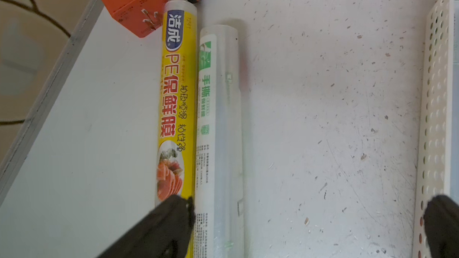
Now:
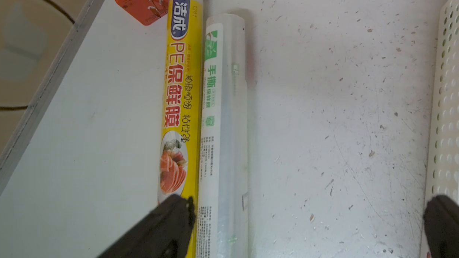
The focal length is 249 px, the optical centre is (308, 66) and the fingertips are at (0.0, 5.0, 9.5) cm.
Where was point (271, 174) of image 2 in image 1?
[266, 179]
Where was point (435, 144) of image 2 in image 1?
[424, 145]
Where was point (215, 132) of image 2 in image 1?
[210, 140]
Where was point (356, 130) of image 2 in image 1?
[348, 134]
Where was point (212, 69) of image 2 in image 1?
[206, 79]
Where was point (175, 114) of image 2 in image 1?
[171, 124]
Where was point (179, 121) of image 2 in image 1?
[174, 130]
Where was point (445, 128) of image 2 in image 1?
[432, 130]
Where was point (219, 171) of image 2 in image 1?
[214, 178]
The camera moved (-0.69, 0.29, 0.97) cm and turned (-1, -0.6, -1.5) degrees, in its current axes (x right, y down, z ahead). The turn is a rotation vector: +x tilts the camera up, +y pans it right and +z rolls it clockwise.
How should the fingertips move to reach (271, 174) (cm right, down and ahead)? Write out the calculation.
In image 1: (266, 179)
Lens distortion: small
Without the rotation = (266, 179) rotated by (1, 0.6, 1.5) degrees = (266, 173)
Shift in x = 266 - 271 = -5 px, too small to triangulate
Depth by eye ≈ 28.5 cm
Right of the camera ≈ -4.3 cm
Down from the camera ≈ 11.6 cm
Offset = (right, down, depth) - fingertips = (-4.3, 11.6, 28.5) - (0.0, 5.0, 9.5) = (-4.3, 6.6, 19.0) cm
Between the fingers? no
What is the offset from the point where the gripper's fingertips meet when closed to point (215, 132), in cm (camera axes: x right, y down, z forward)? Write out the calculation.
In image 1: (210, 140)
Lens distortion: small
Without the rotation = (210, 140) rotated by (1, 0.6, 1.5) degrees = (212, 132)
Shift in x = 212 - 215 = -3 px, too small to triangulate
Depth by eye ≈ 25.2 cm
Right of the camera ≈ -9.5 cm
Down from the camera ≈ 6.2 cm
Offset = (right, down, depth) - fingertips = (-9.5, 6.2, 25.2) - (0.0, 5.0, 9.5) = (-9.5, 1.2, 15.7) cm
Between the fingers? no
